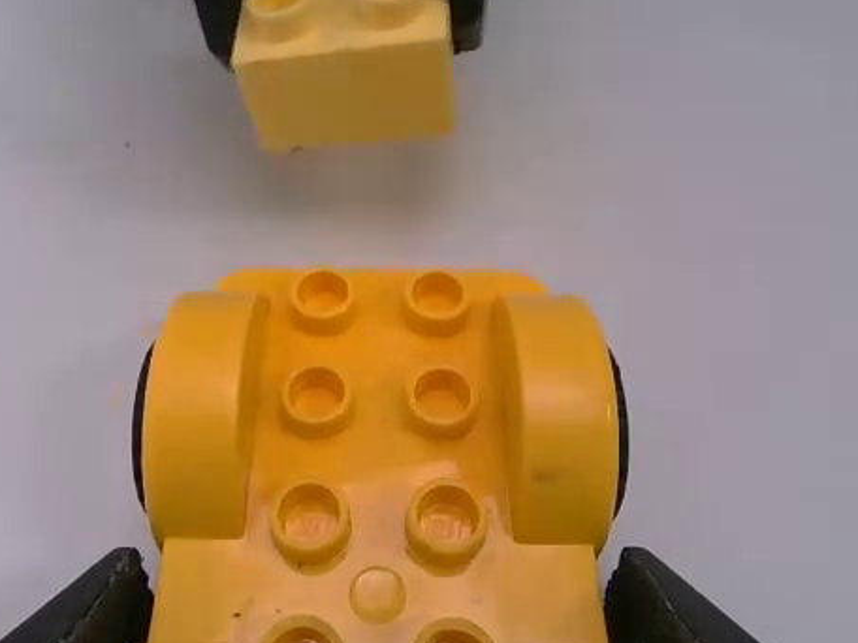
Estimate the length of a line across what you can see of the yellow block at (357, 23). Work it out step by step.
Real span ~ 3.1 cm
Endpoints: (237, 35), (448, 15)
Span in the image = sqrt((448 - 237)**2 + (35 - 15)**2) = 212 px
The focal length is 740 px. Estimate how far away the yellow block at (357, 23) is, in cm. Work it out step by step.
Distance from the camera = focal length * real span / span in the image = 740 * 3.1 / 212 = 10.8 cm
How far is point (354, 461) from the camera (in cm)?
8.9
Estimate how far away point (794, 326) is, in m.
0.13
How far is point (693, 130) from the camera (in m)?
0.15
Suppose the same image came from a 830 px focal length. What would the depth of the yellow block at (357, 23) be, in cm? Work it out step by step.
Distance from the camera = focal length * real span / span in the image = 830 * 3.1 / 212 = 12.1 cm
